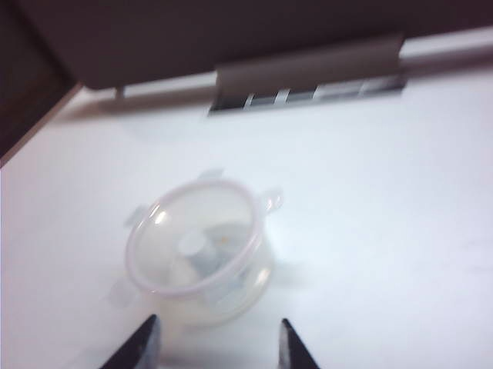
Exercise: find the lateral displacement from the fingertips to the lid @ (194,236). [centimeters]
left 6.0 cm
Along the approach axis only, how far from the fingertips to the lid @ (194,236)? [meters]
0.241 m
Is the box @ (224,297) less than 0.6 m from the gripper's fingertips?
yes
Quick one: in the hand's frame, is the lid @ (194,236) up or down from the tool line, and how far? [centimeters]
down 17.5 cm
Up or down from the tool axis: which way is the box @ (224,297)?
down
